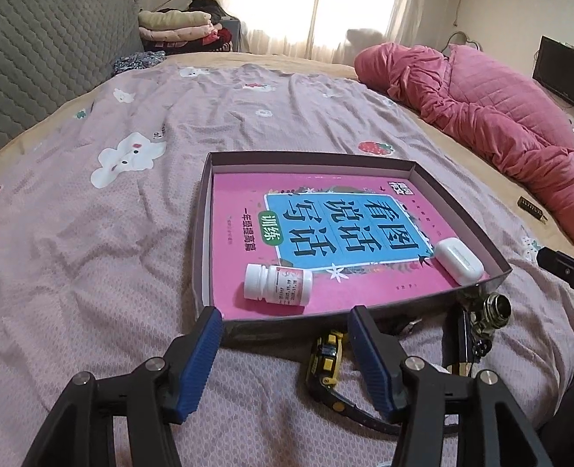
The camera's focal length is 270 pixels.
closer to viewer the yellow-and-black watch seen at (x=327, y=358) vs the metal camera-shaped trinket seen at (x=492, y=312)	the yellow-and-black watch
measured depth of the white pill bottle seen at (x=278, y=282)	17.7cm
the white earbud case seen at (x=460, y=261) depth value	22.3cm
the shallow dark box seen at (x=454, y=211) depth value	29.6cm
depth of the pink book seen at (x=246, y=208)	27.6cm
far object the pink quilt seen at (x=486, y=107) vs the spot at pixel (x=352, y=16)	the spot at pixel (x=352, y=16)
